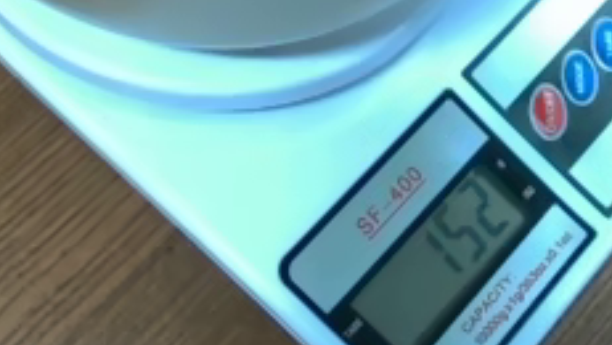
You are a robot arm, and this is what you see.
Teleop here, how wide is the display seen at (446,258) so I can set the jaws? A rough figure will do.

About 20 millimeters, judging by the image.

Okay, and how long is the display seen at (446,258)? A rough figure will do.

close to 51 millimeters

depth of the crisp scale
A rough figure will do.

Roughly 222 millimeters.

